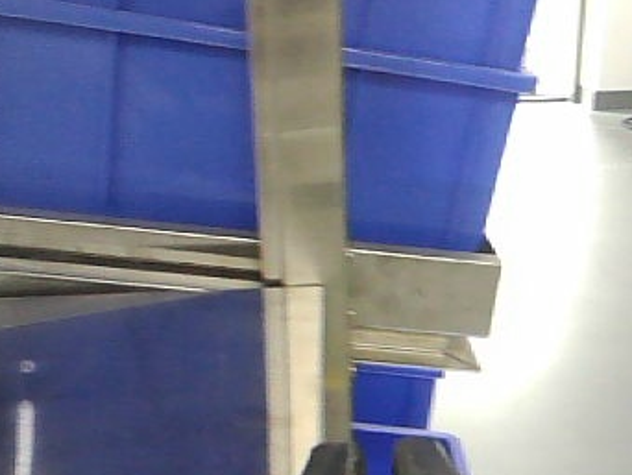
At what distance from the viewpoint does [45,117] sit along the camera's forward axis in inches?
29.73

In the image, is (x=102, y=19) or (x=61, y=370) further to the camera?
(x=102, y=19)

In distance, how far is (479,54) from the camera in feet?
2.392

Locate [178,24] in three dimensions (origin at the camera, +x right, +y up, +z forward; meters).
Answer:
(-0.105, 0.161, 0.713)

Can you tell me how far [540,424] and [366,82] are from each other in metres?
1.454

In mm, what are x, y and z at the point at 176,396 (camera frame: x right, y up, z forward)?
(-79, -91, 520)

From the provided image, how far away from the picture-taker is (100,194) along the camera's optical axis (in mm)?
774

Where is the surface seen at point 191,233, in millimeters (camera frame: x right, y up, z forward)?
(-98, 2, 726)

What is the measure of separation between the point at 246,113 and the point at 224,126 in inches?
0.84

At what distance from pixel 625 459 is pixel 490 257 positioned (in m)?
1.282

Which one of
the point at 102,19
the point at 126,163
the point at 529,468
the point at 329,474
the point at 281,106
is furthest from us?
the point at 529,468

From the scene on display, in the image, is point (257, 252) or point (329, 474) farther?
point (257, 252)

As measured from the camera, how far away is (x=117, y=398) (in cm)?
52.1

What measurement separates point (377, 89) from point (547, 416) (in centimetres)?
147.2

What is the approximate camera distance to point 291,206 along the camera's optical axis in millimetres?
673

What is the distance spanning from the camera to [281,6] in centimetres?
62.6

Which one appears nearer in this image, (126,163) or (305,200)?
(305,200)

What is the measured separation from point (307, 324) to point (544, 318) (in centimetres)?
205.8

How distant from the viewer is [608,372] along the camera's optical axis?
2.230 m

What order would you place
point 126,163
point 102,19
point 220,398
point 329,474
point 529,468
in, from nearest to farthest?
point 329,474 < point 220,398 < point 102,19 < point 126,163 < point 529,468

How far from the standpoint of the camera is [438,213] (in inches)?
30.45

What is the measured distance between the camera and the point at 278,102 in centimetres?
64.8

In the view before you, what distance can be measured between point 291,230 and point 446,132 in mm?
165
